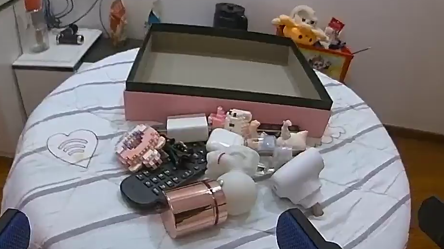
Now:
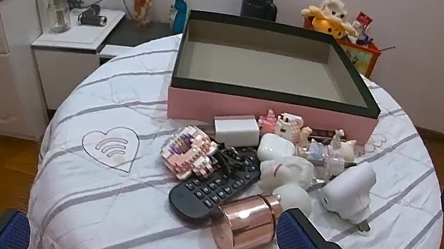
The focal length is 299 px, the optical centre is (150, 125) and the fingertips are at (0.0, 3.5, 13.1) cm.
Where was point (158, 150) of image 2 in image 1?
[113, 147]
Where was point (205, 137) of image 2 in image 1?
[154, 133]
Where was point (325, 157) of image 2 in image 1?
[274, 147]
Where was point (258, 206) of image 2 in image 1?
[199, 191]
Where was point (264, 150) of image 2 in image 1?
[212, 143]
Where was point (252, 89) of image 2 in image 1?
[205, 88]
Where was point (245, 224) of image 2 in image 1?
[187, 207]
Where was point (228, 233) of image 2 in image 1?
[171, 216]
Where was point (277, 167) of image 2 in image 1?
[220, 155]
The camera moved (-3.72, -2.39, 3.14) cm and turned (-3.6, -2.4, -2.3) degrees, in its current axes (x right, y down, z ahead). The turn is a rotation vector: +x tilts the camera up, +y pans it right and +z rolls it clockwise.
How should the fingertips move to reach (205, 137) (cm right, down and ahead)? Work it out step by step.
Match in image 1: (154, 133)
Lens distortion: small
Without the rotation = (154, 133) rotated by (3.6, 2.4, 2.3) degrees = (167, 115)
Shift in x = 167 - 205 = -38 px
Pixels from centre = 167 - 150 = 17 px
Depth = (focal length * move right - pixels from centre * move ahead) / shift = (299 * (-3.72) - 17 * 3.14) / (-38) = (-1112.28 - 53.38) / (-38) = -1165.66 / (-38) = 30.7 cm
Right of the camera = (x - centre x) * depth / focal length = (205 - 150) * 30.7 / 299 = 5.6 cm
Down from the camera = (y - centre y) * depth / focal length = (137 - 125) * 30.7 / 299 = 1.2 cm
Offset = (right, down, depth) - fingertips = (5.6, 1.2, 30.7) - (0.0, 3.5, 13.1) = (5.6, -2.3, 17.6) cm
Is that point where the fingertips would close? no
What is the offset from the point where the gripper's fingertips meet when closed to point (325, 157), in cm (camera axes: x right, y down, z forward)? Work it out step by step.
Match in image 1: (274, 147)
Lens distortion: too large to triangulate
Estimated depth: about 28.6 cm
Right of the camera: about 19.2 cm
Down from the camera: about 3.6 cm
Offset = (right, down, depth) - fingertips = (19.2, 3.6, 28.6) - (0.0, 3.5, 13.1) = (19.2, 0.1, 15.5) cm
Is that point where the fingertips would close? no
